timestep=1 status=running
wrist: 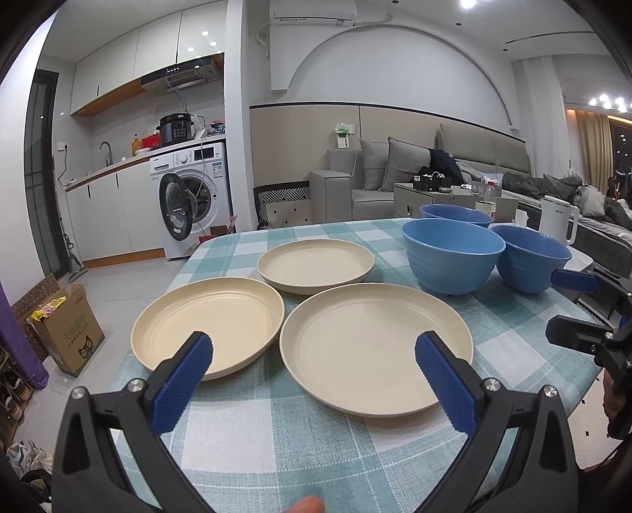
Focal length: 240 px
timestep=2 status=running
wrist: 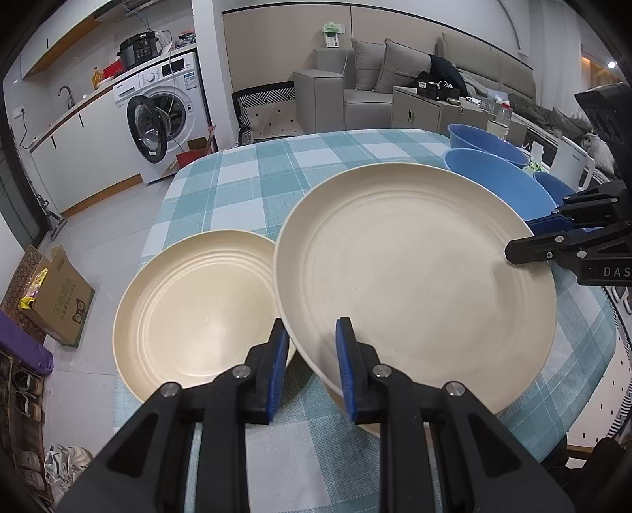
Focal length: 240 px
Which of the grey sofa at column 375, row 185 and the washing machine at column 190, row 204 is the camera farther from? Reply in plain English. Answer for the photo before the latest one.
The more distant is the grey sofa.
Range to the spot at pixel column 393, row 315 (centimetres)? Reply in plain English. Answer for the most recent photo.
Approximately 14 cm.
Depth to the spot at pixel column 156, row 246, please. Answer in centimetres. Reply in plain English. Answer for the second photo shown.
Roughly 29 cm from the viewpoint.
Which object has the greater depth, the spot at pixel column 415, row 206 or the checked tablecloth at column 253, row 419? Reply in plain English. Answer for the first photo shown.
The farther one is the spot at pixel column 415, row 206.
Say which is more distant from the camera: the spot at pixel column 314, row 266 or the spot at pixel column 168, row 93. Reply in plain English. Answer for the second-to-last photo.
The spot at pixel column 168, row 93 lies farther out.
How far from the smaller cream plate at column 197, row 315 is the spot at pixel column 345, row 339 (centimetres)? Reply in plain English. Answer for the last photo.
The distance is about 17 cm.
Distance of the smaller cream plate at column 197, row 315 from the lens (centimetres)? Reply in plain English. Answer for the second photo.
Somewhere near 21 cm.
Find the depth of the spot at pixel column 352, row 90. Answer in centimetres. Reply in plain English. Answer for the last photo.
It's 150 cm away.
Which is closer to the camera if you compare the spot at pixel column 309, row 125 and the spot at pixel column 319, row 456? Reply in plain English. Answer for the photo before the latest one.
the spot at pixel column 319, row 456
